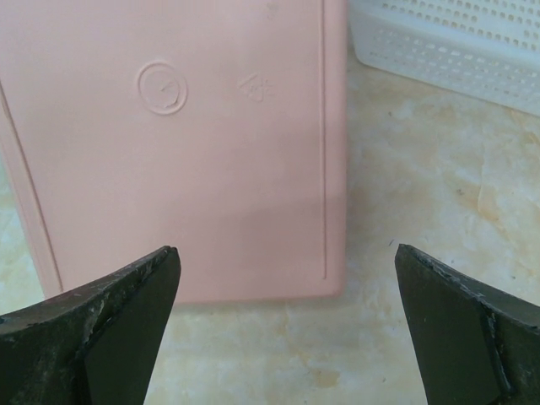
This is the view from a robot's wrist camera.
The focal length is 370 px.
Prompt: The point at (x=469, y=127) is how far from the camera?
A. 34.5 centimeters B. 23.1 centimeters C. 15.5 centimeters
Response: A

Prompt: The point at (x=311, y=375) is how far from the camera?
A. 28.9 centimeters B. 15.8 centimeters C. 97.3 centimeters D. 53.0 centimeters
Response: A

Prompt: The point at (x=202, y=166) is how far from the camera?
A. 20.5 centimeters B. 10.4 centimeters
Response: A

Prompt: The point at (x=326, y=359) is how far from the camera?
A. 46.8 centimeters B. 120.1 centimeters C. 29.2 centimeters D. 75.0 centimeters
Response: C

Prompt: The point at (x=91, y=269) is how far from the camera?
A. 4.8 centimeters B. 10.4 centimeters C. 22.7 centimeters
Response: C

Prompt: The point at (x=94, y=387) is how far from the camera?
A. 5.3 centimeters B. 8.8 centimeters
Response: B

